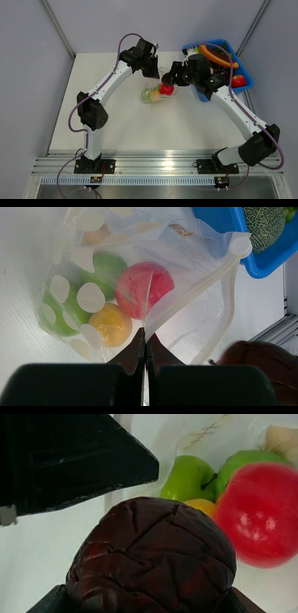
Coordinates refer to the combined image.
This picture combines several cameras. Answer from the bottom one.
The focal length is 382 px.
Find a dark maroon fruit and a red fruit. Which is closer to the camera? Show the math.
Dark maroon fruit: at (149, 590), depth ≈ 11.8 cm
Red fruit: at (264, 512), depth ≈ 27.6 cm
Comparison: 11.8 < 27.6
Closer to the camera: dark maroon fruit
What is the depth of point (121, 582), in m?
0.119
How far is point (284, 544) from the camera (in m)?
0.280
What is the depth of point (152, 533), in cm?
12.9
